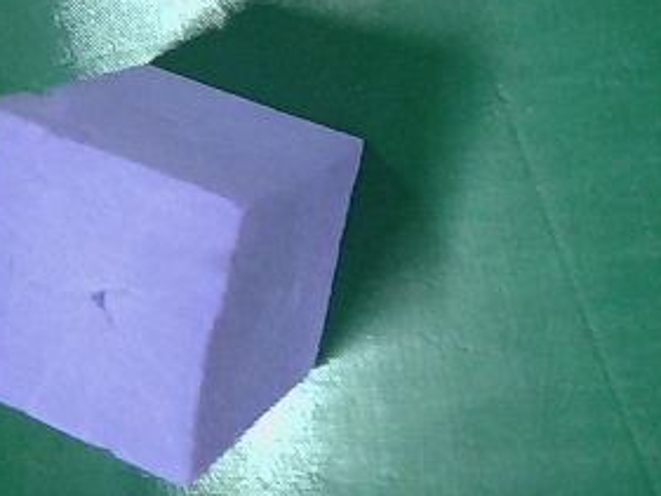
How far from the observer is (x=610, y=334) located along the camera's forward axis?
23.2cm

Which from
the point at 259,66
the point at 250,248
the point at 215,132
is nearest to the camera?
the point at 250,248

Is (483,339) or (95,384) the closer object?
(95,384)

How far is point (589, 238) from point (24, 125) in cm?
11.6

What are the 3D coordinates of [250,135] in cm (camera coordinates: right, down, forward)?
(-1.7, -2.4, 22.6)

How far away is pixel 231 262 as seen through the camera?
189 mm

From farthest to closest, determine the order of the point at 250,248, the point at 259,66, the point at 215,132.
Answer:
the point at 259,66
the point at 215,132
the point at 250,248

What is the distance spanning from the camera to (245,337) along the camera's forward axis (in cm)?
20.8

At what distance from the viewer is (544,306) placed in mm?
236

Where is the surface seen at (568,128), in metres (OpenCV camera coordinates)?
(0.049, -0.025, 0.225)

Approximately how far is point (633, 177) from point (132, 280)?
10.3cm

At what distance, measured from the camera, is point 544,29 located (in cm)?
22.1

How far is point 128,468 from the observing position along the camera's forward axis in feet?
0.948

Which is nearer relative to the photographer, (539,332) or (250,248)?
(250,248)

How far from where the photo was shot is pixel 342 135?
242mm

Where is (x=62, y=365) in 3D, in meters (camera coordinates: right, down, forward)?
(-0.051, 0.022, 0.207)

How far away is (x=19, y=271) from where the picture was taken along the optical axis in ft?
0.674

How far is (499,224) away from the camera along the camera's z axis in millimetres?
235

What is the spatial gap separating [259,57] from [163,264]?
0.238ft

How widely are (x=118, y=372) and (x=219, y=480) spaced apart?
0.273 ft

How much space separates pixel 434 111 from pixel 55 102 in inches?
3.15

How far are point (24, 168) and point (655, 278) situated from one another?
12.8cm
